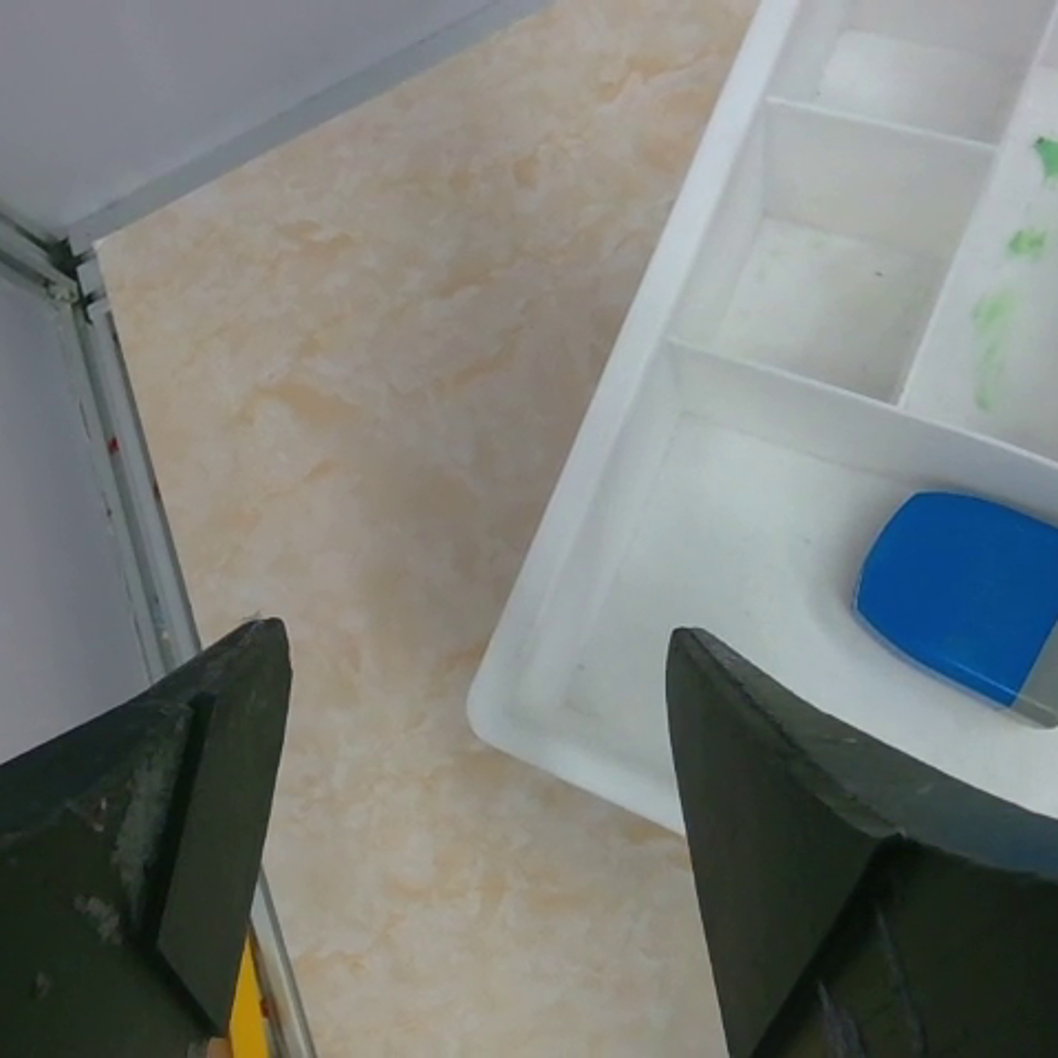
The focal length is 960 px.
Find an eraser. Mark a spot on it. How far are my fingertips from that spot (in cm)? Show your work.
Where the fingertips would meet: pixel (469, 653), depth ≈ 14.9 cm
Eraser: pixel (988, 589), depth ≈ 21.9 cm
Forward = object depth - fingertip depth = 21.9 - 14.9 = 7.0 cm
Right of the fingertips ≈ 12.0 cm
Down from the fingertips ≈ -0.5 cm
Distance = sqrt(forward^2 + right^2 + down^2) = sqrt(7.0^2 + 12.0^2 + (-0.5)^2) = 13.9 cm
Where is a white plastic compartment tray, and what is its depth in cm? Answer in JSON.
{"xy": [1015, 287], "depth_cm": 24.8}
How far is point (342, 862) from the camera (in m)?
0.48
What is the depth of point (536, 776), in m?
0.46
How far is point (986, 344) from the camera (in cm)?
24.7
